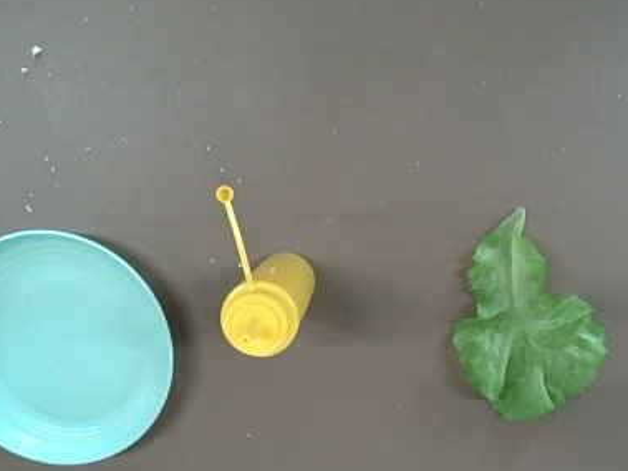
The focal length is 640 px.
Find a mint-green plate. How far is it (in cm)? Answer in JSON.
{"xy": [53, 349], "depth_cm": 54.1}
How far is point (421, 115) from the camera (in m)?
0.498
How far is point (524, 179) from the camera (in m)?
0.506
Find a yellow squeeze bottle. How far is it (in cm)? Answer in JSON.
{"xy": [264, 310], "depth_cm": 37.6}
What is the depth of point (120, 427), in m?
0.545
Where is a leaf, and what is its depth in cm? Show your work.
Position in the image: (532, 349)
Opposite edges: (474, 263), (567, 397)
Size in the image = sqrt((567 - 474)^2 + (397 - 263)^2) = 163 px
Physical size: about 13.8 cm
Distance from the camera = focal length * physical size / size in the image = 640 * 13.8 / 163 = 54.2 cm
